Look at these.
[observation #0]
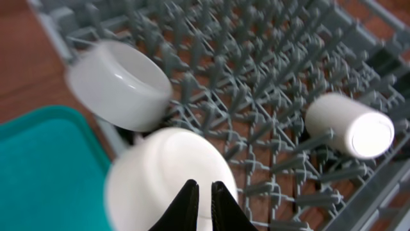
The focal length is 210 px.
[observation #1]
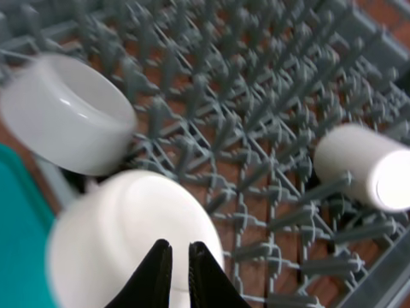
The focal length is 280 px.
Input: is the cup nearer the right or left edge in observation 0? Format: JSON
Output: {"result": "left"}
